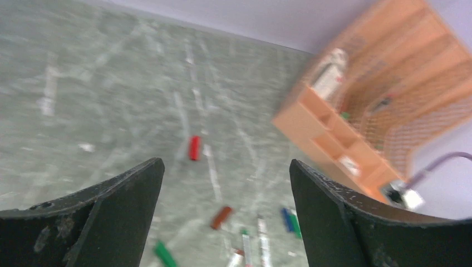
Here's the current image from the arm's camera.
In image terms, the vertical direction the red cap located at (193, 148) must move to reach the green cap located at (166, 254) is down.
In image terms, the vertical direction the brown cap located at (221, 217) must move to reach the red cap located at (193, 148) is up.
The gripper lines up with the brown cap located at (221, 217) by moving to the left.
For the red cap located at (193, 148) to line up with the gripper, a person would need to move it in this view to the right.
